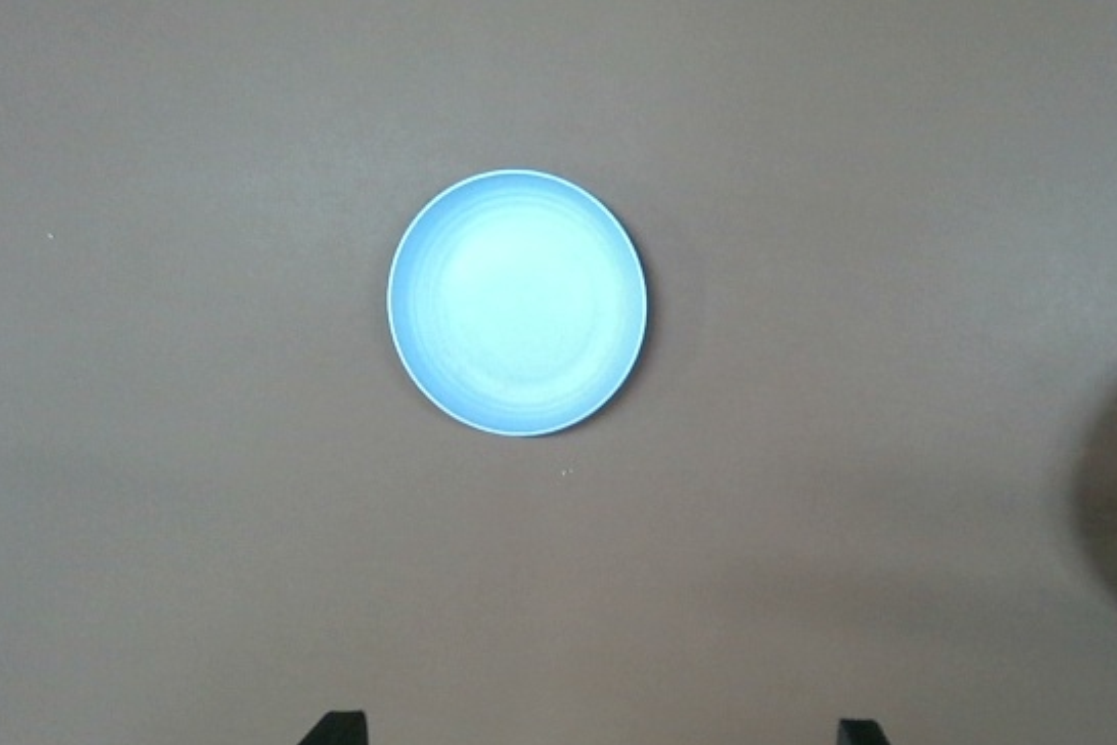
the blue plate seen at (516, 287) breadth - 0.197m
camera range to the blue plate seen at (516, 287) - 0.615m
